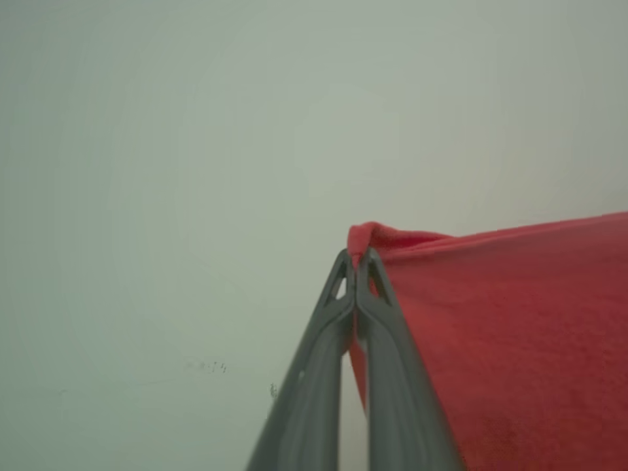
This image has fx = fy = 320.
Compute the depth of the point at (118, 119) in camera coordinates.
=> 429 millimetres
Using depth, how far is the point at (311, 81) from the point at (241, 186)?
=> 178 millimetres
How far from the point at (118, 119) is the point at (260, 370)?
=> 403 millimetres
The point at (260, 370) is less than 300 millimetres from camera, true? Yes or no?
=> yes
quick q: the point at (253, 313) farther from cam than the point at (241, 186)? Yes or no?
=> no
